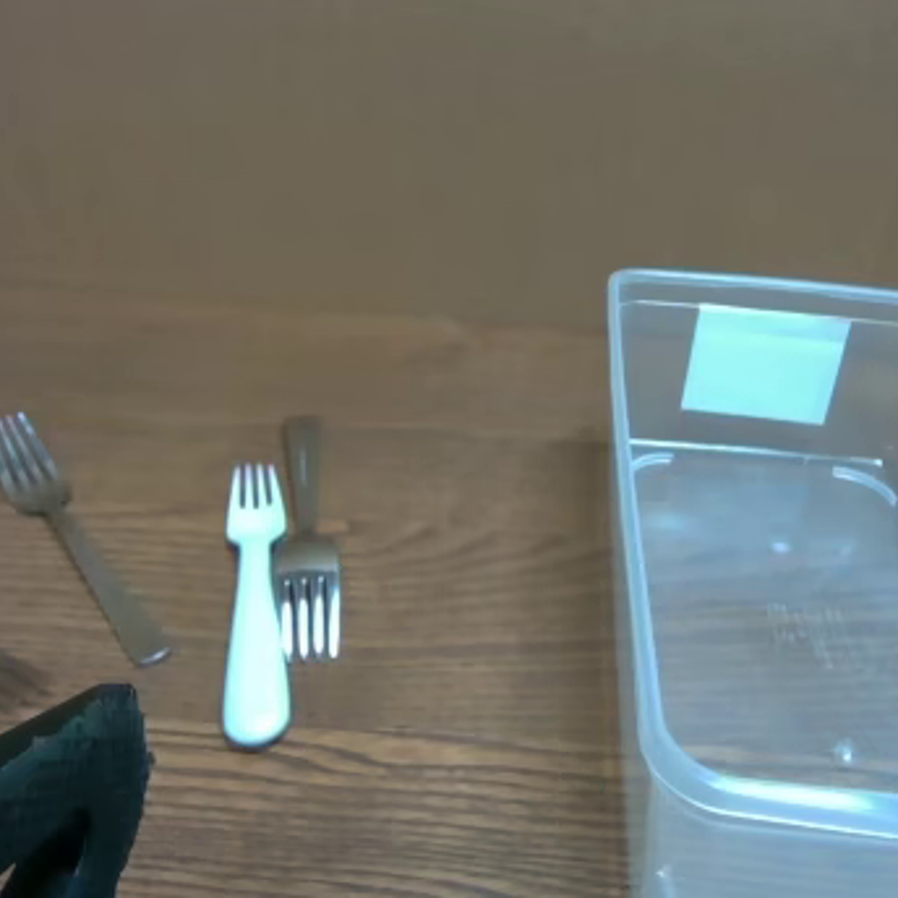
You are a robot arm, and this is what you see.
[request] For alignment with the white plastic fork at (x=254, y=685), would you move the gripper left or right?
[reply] left
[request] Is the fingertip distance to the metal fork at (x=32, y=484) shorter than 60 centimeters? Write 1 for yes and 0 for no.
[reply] 1
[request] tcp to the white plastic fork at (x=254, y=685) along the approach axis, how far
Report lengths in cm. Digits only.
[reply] 16.0
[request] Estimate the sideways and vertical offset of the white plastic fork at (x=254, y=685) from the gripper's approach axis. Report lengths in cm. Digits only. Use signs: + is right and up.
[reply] [-10.9, -14.2]
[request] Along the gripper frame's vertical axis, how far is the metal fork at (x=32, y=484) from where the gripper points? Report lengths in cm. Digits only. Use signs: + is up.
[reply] -12.5
